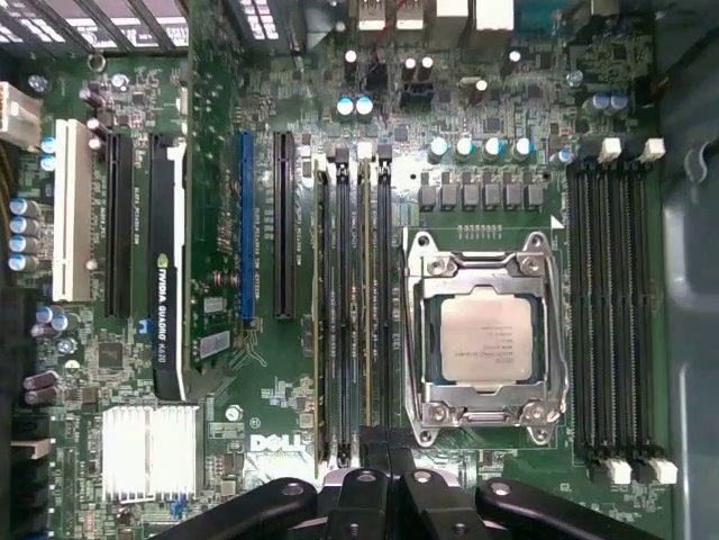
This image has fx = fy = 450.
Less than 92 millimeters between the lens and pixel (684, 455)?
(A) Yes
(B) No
B
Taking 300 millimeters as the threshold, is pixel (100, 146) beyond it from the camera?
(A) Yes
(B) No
B
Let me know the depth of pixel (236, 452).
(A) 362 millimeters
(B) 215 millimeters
B
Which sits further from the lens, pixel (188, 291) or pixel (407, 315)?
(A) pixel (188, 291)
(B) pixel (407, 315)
B
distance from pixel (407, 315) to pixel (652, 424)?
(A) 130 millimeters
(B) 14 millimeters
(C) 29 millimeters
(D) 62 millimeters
A
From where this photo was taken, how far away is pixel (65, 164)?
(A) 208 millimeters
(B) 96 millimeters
A
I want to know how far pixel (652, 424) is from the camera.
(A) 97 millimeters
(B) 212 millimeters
B
